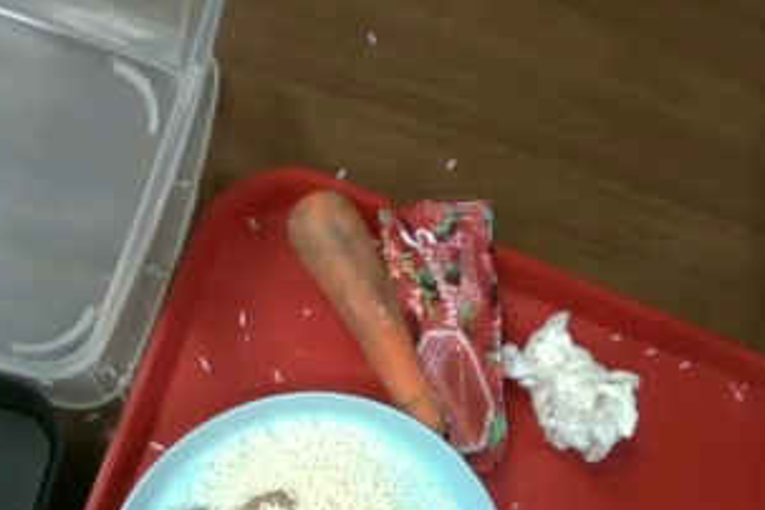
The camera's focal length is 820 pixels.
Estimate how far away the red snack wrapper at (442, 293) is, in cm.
39.8
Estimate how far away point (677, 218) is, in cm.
47.1
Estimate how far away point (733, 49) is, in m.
0.505
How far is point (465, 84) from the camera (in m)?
0.446
